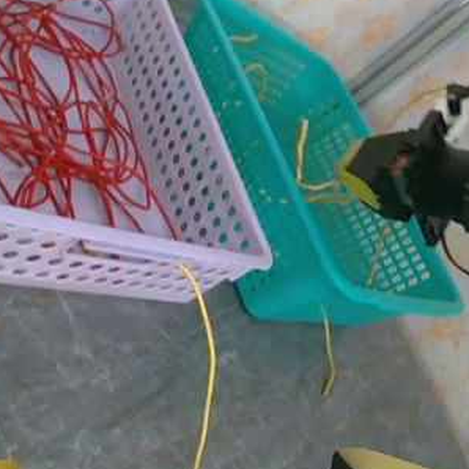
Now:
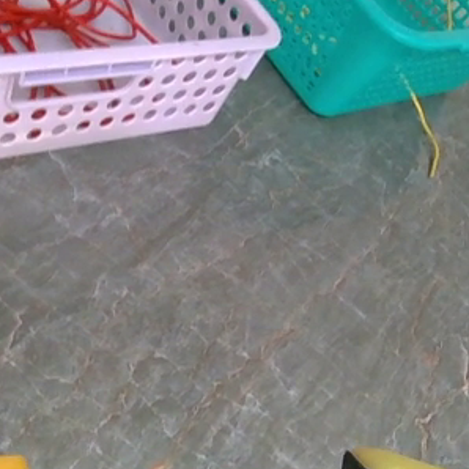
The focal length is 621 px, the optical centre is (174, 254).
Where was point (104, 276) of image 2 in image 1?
[85, 431]
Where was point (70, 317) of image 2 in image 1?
[50, 463]
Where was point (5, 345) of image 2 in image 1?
out of view
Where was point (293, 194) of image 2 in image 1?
[240, 395]
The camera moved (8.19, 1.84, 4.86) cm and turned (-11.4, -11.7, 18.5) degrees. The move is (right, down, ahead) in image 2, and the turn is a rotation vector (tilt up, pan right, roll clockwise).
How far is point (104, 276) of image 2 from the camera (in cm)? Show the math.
Match in image 1: (85, 431)
Lens distortion: small
Without the rotation = (85, 431) rotated by (11.4, 11.7, -18.5) degrees = (251, 303)
Disparity in x = 251 - 104 = 147 px
Pixels from centre = 251 - 174 = 77 px
Depth = (focal length * move right - pixels from centre * move ahead) / disparity = (621 * 8.19 - 77 * 4.86) / 147 = (5085.99 - 374.22) / 147 = 4711.77 / 147 = 32.1 cm
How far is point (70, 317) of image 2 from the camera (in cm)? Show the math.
Match in image 1: (50, 463)
Lens distortion: small
Without the rotation = (50, 463) rotated by (11.4, 11.7, -18.5) degrees = (229, 339)
Disparity in x = 229 - 70 = 159 px
Pixels from centre = 229 - 174 = 55 px
Depth = (focal length * move right - pixels from centre * move ahead) / disparity = (621 * 8.19 - 55 * 4.86) / 159 = (5085.99 - 267.3) / 159 = 4818.69 / 159 = 30.3 cm
